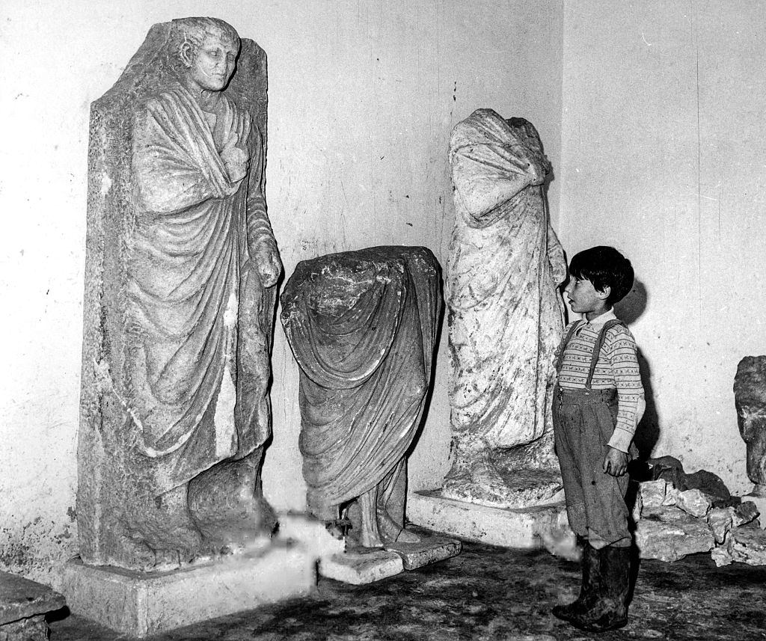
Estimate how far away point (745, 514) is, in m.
5.133
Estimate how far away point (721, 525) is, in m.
4.992
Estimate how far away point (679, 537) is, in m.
4.840
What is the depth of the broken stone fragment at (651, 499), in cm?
523.4
